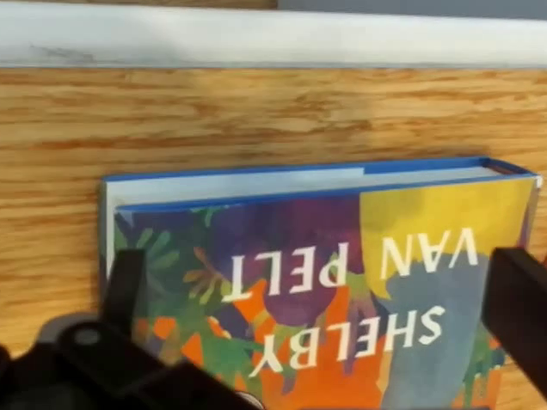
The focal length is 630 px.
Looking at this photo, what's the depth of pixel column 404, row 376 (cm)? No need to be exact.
Looking through the camera, pixel column 404, row 376 is about 23 cm away.

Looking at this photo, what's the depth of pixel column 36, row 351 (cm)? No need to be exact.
Looking through the camera, pixel column 36, row 351 is about 11 cm away.

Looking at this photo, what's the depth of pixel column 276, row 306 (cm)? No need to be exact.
Looking through the camera, pixel column 276, row 306 is about 19 cm away.

